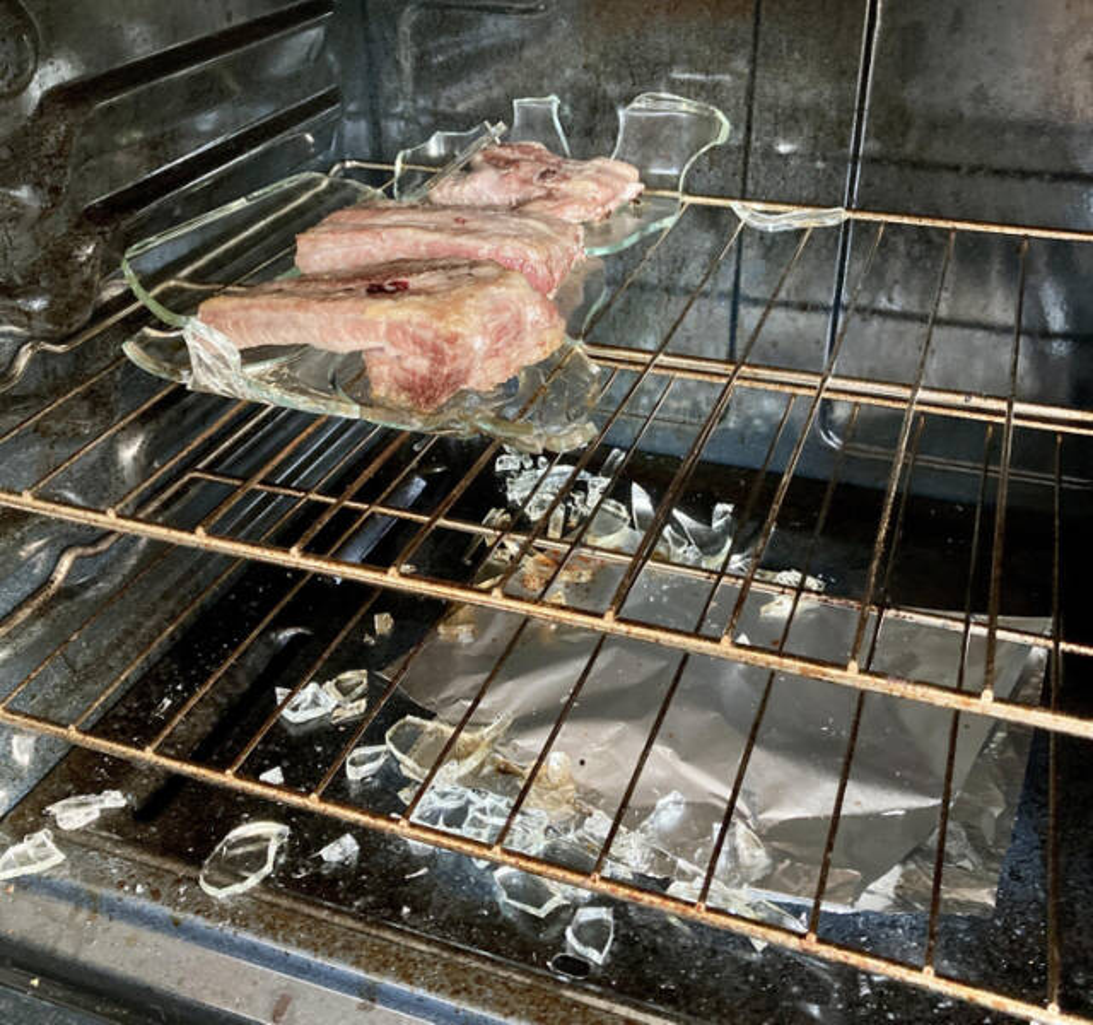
Guess the length of the raw pork rib near column 403, row 325. -> It measures roughly 6.5 in.
how long the glass fragment on oven floor near column 243, row 858 is? -> I'd say 1.9 in.
how far is it the glass fragment on oven floor near column 243, row 858 to the glass fragment on foil near column 431, row 743 -> 4.2 in
Give the depth of the glass fragment on foil near column 431, row 743 relative to the camera. -> Somewhere near 32.4 in.
